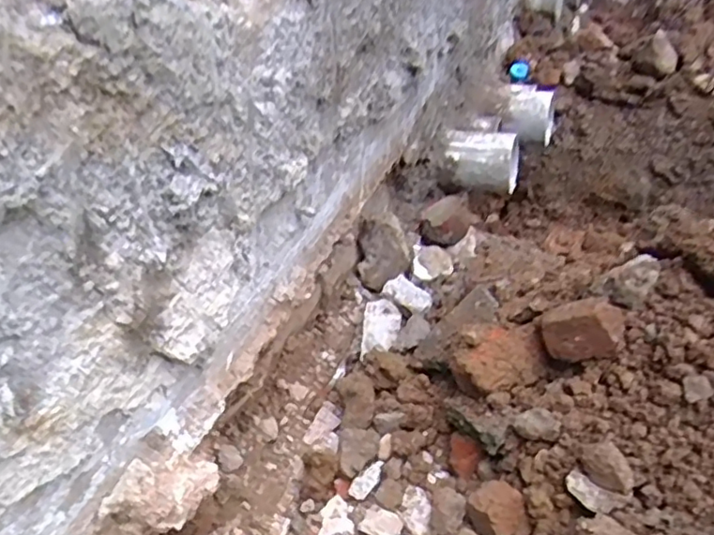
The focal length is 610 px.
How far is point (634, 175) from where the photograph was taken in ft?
5.214

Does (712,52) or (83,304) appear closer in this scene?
(83,304)

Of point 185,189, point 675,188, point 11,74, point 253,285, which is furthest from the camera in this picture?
point 675,188

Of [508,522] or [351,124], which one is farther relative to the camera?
[351,124]

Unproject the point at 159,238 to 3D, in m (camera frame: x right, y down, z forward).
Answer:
(-0.147, -0.021, 0.469)

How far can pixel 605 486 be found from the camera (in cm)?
53.8

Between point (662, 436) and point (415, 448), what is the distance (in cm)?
25.8

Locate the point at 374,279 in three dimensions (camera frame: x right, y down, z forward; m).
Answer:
(0.030, 0.021, 0.996)

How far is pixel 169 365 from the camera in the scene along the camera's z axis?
503 mm

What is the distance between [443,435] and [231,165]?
380 millimetres

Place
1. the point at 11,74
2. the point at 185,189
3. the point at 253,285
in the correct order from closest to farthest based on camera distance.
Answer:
the point at 11,74 → the point at 185,189 → the point at 253,285

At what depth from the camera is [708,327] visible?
1.947 feet

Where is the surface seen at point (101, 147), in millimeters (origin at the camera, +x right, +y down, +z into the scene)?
(-163, -76, 408)

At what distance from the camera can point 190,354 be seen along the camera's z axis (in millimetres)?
506

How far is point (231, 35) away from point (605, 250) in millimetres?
830

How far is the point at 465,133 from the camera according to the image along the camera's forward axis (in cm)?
124.8

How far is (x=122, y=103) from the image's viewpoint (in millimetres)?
420

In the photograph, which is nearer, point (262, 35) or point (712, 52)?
point (262, 35)

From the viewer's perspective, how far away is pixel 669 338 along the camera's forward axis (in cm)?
58.9

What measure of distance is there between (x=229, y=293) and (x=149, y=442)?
0.467ft

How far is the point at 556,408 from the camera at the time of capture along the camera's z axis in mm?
597

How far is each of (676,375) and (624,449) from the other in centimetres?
8.8

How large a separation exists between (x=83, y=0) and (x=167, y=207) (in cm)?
14.8
